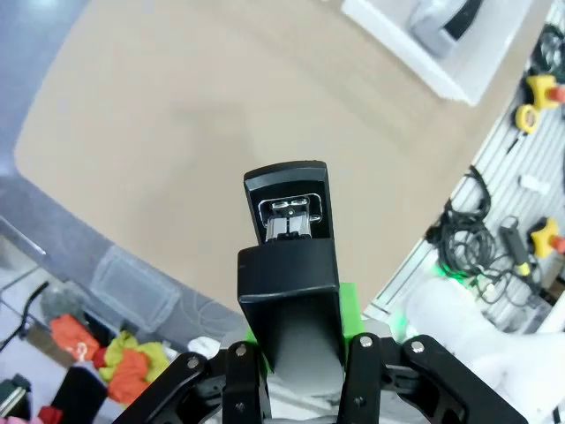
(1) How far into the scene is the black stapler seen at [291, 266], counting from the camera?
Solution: 9.3 centimetres
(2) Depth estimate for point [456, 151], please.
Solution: 43.5 centimetres
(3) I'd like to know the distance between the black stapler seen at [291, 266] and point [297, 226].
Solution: 2.2 centimetres
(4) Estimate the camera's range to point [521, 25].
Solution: 38.2 centimetres
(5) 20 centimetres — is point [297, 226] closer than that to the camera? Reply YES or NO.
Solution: YES
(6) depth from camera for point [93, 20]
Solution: 31.5 centimetres
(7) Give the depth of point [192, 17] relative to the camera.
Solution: 33.7 centimetres
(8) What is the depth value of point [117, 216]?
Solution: 40.1 centimetres
